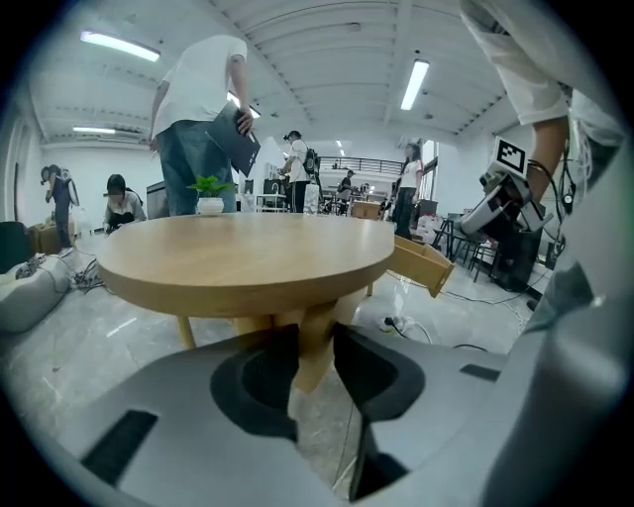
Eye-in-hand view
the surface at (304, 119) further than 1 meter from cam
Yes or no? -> Yes
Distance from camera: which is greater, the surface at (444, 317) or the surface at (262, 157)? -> The surface at (262, 157)
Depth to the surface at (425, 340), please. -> 0.54 meters
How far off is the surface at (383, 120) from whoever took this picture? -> 2.64 meters
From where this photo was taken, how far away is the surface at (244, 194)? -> 3.83 meters
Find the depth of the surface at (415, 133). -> 2.66 meters
